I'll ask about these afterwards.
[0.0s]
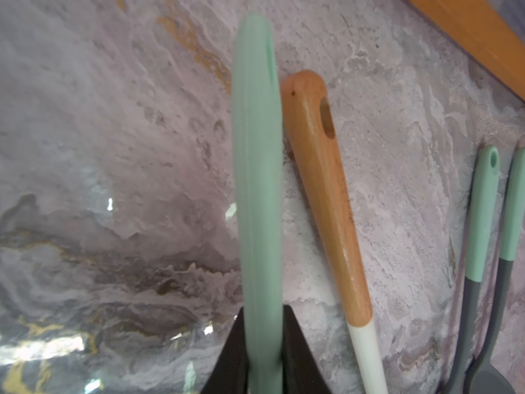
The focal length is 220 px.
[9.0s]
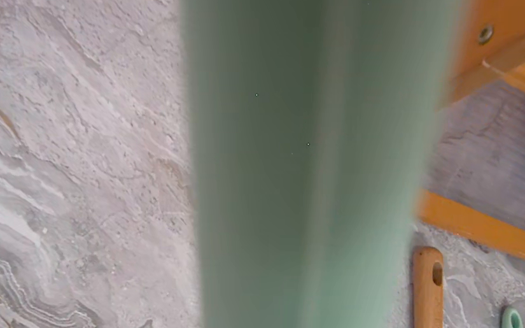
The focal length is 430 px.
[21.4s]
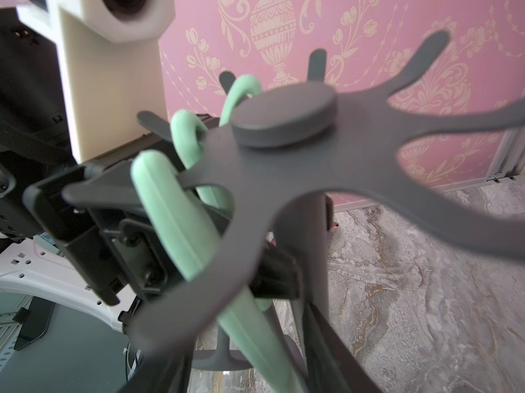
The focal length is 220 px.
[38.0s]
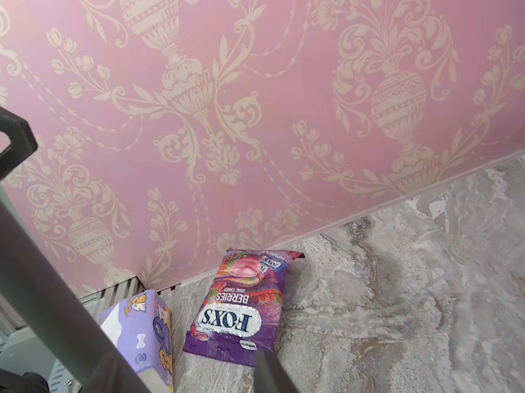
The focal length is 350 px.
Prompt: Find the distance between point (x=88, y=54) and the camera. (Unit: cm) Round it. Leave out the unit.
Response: 47

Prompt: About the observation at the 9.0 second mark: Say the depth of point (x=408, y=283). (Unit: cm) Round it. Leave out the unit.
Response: 31

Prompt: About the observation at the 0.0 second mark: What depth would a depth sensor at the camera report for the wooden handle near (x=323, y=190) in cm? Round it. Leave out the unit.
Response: 10

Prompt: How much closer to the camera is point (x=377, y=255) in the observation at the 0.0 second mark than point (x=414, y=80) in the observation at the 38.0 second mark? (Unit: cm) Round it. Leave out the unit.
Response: 43

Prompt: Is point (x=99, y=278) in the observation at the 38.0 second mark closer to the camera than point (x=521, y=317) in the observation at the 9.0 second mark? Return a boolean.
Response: false

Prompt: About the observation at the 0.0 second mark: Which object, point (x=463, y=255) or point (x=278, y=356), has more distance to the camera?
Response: point (x=463, y=255)

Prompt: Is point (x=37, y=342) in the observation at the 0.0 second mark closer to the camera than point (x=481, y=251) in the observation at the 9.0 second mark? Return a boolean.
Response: true

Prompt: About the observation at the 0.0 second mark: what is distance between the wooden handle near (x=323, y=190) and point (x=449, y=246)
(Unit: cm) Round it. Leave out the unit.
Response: 17

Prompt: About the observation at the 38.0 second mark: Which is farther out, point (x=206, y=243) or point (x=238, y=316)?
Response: point (x=206, y=243)

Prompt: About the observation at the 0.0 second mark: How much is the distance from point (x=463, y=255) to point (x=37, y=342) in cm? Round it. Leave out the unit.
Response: 29

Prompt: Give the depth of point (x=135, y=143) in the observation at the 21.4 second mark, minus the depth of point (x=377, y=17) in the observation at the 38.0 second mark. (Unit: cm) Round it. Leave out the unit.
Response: -42

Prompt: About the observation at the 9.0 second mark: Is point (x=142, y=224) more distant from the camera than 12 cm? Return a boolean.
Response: true

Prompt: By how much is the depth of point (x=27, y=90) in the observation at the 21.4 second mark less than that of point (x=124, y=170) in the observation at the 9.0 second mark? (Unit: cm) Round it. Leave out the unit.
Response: 14

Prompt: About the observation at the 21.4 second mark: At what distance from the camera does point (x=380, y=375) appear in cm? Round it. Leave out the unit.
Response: 34

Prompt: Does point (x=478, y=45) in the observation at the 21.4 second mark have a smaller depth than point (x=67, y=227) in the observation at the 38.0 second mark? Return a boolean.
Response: true

